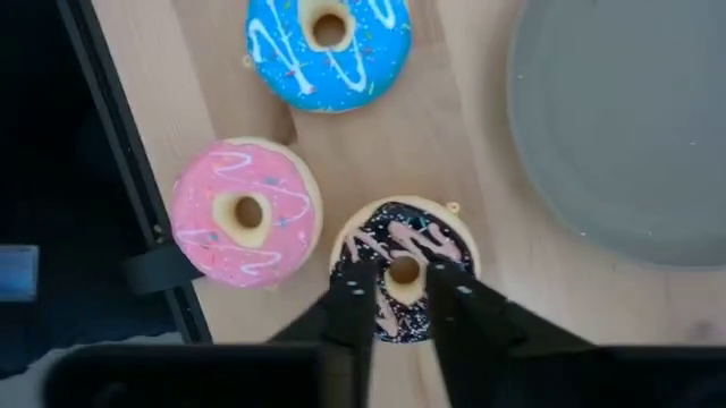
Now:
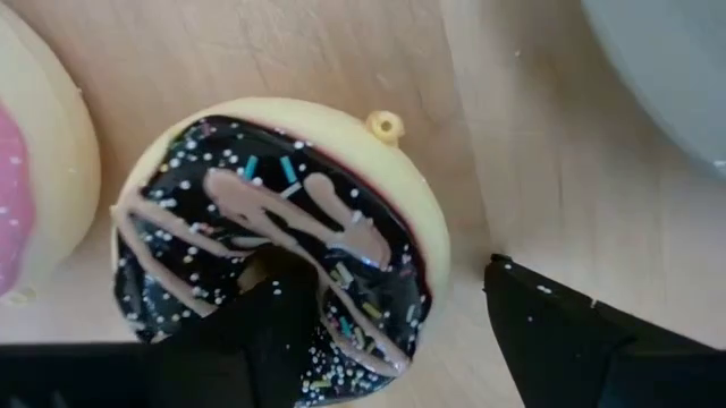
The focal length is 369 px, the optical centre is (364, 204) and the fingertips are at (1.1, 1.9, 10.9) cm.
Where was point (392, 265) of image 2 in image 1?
[461, 260]
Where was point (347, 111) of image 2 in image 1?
[434, 202]
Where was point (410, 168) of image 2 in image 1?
[463, 224]
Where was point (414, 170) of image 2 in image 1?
[463, 229]
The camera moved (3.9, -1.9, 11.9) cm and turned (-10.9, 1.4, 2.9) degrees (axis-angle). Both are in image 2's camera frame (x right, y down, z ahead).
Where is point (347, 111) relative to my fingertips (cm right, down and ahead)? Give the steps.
In image 1: (434, 202)
Lens distortion: small
Without the rotation = (434, 202) rotated by (10.9, -1.4, -2.9) degrees = (424, 128)
Parallax in x = 424 - 347 = 77 px
Pixels from centre = 424 - 364 = 60 px
Depth = (focal length * move right - pixels from centre * move ahead) / parallax = (369 * 3.9 - 60 * 11.9) / 77 = (1439.1 - 714) / 77 = 725.1 / 77 = 9.4 cm
Right of the camera = (x - centre x) * depth / focal length = (347 - 364) * 9.4 / 369 = -0.4 cm
Down from the camera = (y - centre y) * depth / focal length = (111 - 204) * 9.4 / 369 = -2.4 cm
Offset = (right, down, depth) - fingertips = (-0.4, -2.4, 9.4) - (1.1, 1.9, 10.9) = (-1.5, -4.3, -1.5) cm
Between the fingers? no
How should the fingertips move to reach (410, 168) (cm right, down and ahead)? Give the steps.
In image 1: (463, 224)
Lens distortion: too large to triangulate
Estimated depth ≈ 8.9 cm
Right of the camera = (x - centre x) * depth / focal length = (410 - 364) * 8.9 / 369 = 1.1 cm
Down from the camera = (y - centre y) * depth / focal length = (168 - 204) * 8.9 / 369 = -0.9 cm
Offset = (right, down, depth) - fingertips = (1.1, -0.9, 8.9) - (1.1, 1.9, 10.9) = (0.0, -2.8, -2.0) cm
Between the fingers? no
